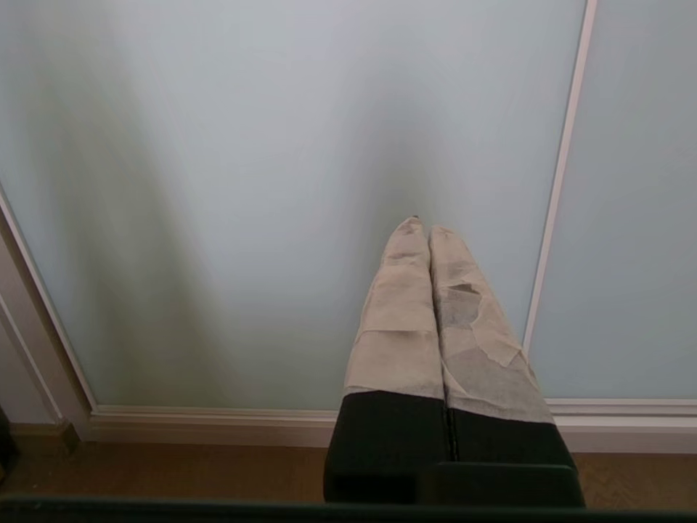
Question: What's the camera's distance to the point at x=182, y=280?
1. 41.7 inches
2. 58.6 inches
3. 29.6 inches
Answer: 3

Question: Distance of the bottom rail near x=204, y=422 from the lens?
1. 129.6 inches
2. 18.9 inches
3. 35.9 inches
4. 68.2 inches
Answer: 3

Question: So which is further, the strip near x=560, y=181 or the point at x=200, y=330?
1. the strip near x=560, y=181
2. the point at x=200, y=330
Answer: 2

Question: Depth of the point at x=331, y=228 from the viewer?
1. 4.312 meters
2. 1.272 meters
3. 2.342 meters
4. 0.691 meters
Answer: 4

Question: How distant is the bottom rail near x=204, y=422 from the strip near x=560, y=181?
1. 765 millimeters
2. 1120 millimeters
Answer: 1

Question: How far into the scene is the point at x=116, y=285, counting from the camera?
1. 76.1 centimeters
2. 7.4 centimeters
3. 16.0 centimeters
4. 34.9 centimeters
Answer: 1

